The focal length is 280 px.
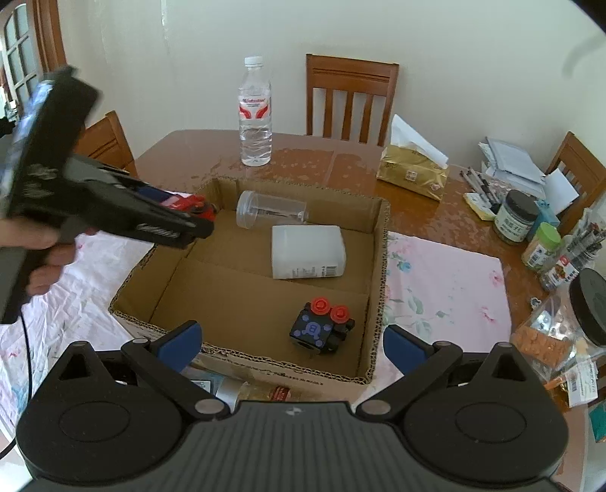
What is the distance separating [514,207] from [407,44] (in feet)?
3.041

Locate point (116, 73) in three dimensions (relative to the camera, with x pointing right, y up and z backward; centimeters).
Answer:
(-106.1, 112.3, -116.4)

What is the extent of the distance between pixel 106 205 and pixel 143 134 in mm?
1770

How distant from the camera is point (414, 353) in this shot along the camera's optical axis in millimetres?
100

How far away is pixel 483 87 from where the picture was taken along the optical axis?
84.3 centimetres

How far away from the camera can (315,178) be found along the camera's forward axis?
1.691 feet

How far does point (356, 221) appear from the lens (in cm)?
38.8

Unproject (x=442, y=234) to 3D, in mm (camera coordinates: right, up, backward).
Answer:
(243, 42, -415)

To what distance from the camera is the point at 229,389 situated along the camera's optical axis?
22.6 centimetres

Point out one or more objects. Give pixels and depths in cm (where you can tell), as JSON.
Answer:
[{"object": "white plastic container", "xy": [307, 252], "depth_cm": 31.4}, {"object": "water bottle", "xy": [256, 114]}, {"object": "tissue pack", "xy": [413, 172], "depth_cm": 46.1}, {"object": "clear plastic jar", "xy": [269, 210]}]

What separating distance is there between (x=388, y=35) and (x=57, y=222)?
125.1 cm

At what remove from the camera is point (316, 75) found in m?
0.995

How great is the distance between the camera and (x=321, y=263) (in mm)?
315

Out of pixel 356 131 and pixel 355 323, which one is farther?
pixel 356 131

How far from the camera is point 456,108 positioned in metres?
0.968

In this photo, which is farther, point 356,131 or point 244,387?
point 356,131

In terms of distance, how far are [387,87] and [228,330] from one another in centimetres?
112.5

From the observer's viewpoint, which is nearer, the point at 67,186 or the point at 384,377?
the point at 67,186
